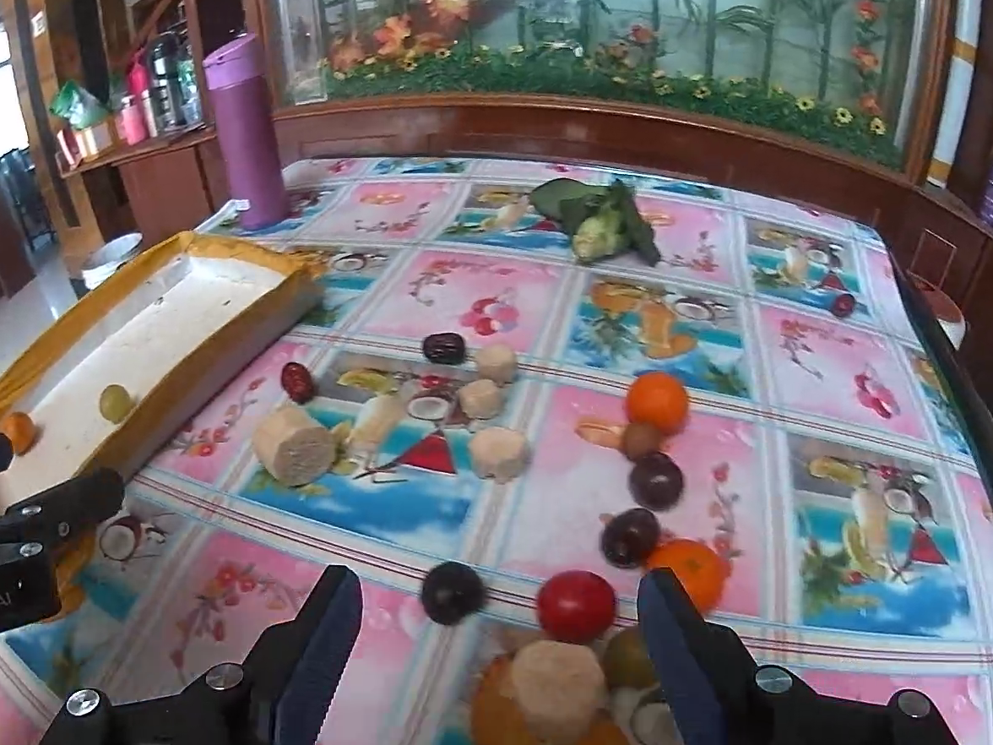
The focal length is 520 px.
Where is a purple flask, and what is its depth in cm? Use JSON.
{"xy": [241, 127], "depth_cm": 42.3}
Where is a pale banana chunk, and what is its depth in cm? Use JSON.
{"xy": [555, 687], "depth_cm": 15.9}
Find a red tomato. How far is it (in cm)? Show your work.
Pixel: (576, 606)
Endpoints: (534, 603), (618, 610)
Apparent size = √((618 - 534)² + (610 - 603)²) = 84 px
Real size ≈ 3.3 cm
Distance from the camera = focal length · real size / apparent size = 520 · 3.3 / 84 = 20.4 cm
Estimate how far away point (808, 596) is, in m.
0.206
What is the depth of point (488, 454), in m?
0.250
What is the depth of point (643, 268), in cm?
41.0
